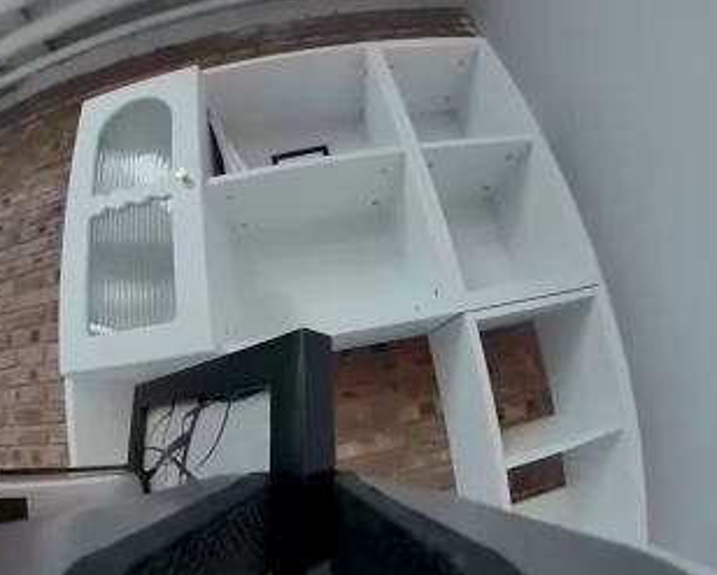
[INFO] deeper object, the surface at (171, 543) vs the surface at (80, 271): The surface at (80, 271)
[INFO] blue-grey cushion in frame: No
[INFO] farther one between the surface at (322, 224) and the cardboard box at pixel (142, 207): Not in frame
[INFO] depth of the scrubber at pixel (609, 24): Not in view
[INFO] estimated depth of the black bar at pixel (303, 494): 9.8 centimetres
